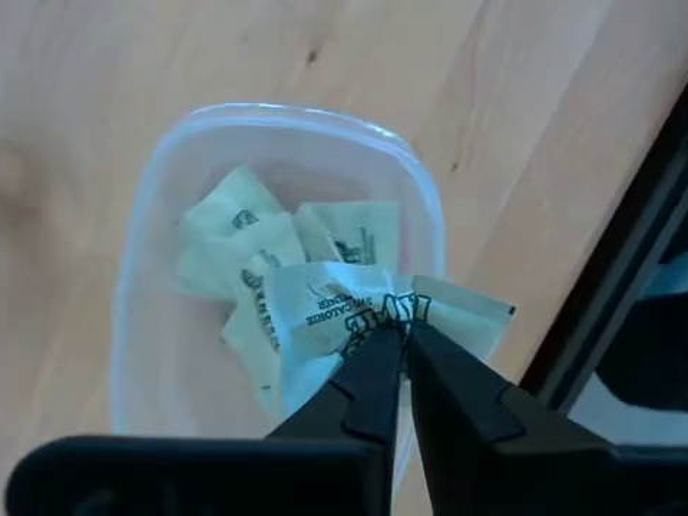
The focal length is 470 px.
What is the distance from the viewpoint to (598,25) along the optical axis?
0.18 meters

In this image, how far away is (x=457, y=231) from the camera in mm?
194

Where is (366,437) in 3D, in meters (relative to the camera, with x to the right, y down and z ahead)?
(0.003, 0.022, 0.057)

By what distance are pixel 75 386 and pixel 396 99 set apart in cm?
17.1

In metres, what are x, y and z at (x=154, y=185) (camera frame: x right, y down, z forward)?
(-0.072, -0.027, 0.175)

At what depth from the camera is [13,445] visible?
18.6 centimetres

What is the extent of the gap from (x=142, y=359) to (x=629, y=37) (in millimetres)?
237

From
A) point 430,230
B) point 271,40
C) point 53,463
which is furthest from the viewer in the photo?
point 430,230

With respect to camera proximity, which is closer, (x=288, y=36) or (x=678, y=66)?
(x=288, y=36)

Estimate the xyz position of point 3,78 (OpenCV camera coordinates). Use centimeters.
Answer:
(-11.9, -6.3, 16.2)

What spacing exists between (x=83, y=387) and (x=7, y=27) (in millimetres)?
135

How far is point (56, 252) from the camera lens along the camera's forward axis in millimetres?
175

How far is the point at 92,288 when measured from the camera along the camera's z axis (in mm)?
179

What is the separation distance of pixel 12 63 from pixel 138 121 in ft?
0.15

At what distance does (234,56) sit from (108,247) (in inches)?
3.39

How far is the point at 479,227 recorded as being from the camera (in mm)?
195

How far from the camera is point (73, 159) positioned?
0.17 meters

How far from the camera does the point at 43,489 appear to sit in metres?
0.04

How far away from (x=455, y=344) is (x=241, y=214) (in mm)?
93

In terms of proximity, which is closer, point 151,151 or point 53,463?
point 53,463

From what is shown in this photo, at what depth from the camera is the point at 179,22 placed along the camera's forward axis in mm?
166

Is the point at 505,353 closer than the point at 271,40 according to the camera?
No

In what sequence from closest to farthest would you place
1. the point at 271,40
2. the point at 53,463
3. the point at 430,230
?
the point at 53,463, the point at 271,40, the point at 430,230
